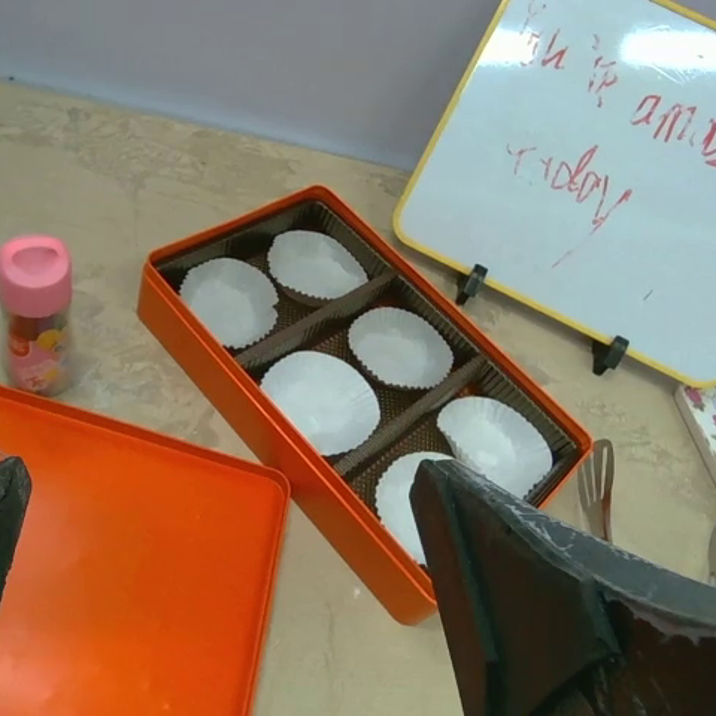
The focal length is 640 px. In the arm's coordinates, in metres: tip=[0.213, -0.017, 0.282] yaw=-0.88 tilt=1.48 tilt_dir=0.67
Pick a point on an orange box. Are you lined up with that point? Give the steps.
Orange box: pixel (331, 488)
Spot straight below the gripper: (135, 690)
Gap right in the image ≈ 0.106 m
Gap up in the image ≈ 0.115 m
Image right, in the arm's axes = (cos(yaw), sin(yaw)) = (cos(-0.88), sin(-0.88)) = (0.637, -0.771)
Image up, in the arm's axes = (-sin(yaw), cos(yaw)) = (0.771, 0.637)
Move = gap right × image right + gap up × image up = 0.106 × (0.637, -0.771) + 0.115 × (0.771, 0.637) = (0.156, -0.008) m
Goal = tip + move = (0.213, -0.017) + (0.156, -0.008) = (0.369, -0.025) m
Distance to move = √(0.156² + (-0.008)²) = 0.156 m
Lined up (within 0.02 m)? 0.156 ≥ 0.02, so no
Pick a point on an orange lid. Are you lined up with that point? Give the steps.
Orange lid: pixel (139, 589)
Spot straight below the gripper: (135, 690)
Gap right in the image ≈ -0.004 m
Gap up in the image ≈ 0.056 m
Image right, in the arm's axes = (cos(yaw), sin(yaw)) = (cos(-0.88), sin(-0.88)) = (0.637, -0.771)
Image up, in the arm's axes = (-sin(yaw), cos(yaw)) = (0.771, 0.637)
Move = gap right × image right + gap up × image up = -0.004 × (0.637, -0.771) + 0.056 × (0.771, 0.637) = (0.041, 0.039) m
Goal = tip + move = (0.213, -0.017) + (0.041, 0.039) = (0.254, 0.022) m
Distance to move = √(0.041² + 0.039²) = 0.057 m
Lined up (within 0.02 m)? 0.057 ≥ 0.02, so no
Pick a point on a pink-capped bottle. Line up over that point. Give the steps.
Pink-capped bottle: pixel (33, 260)
Spot straight below the gripper: (135, 690)
Gap right in the image ≈ -0.092 m
Gap up in the image ≈ 0.195 m
Image right, in the arm's axes = (cos(yaw), sin(yaw)) = (cos(-0.88), sin(-0.88)) = (0.637, -0.771)
Image up, in the arm's axes = (-sin(yaw), cos(yaw)) = (0.771, 0.637)
Move = gap right × image right + gap up × image up = -0.092 × (0.637, -0.771) + 0.195 × (0.771, 0.637) = (0.092, 0.195) m
Goal = tip + move = (0.213, -0.017) + (0.092, 0.195) = (0.305, 0.178) m
Distance to move = √(0.092² + 0.195²) = 0.216 m
Already lined up (within 0.02 m)? 0.216 ≥ 0.02, so no
